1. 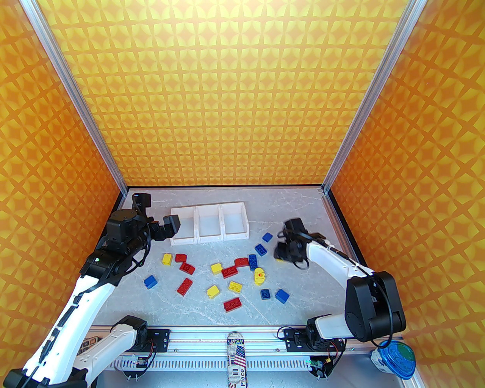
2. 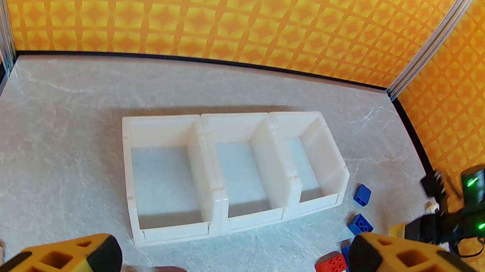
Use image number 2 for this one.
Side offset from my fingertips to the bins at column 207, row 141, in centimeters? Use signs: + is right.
-1.3
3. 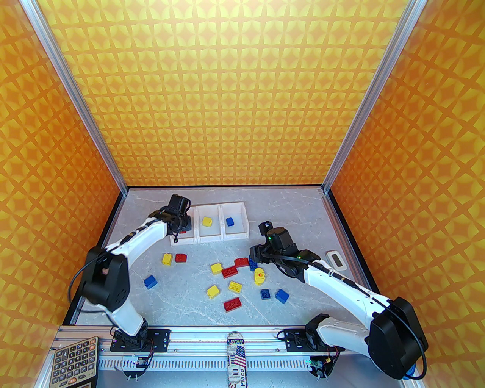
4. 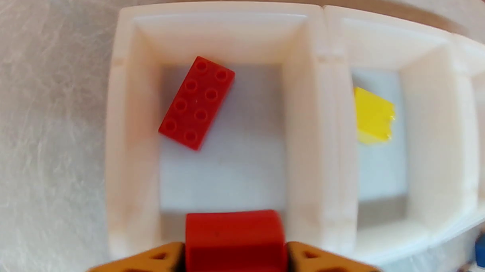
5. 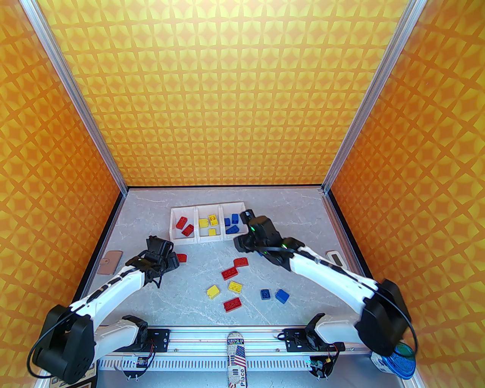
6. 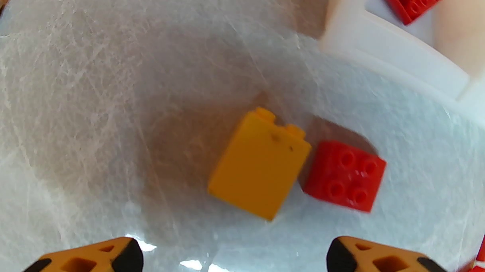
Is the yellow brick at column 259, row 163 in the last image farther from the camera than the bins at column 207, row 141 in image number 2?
no
